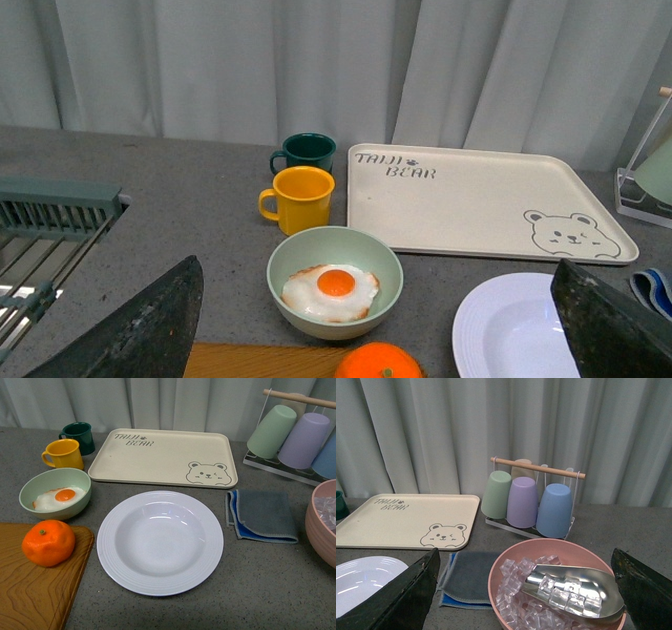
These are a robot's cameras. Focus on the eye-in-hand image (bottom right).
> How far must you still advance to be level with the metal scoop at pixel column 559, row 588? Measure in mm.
137 mm
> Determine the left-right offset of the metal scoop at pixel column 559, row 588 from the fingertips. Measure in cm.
right 7.6 cm
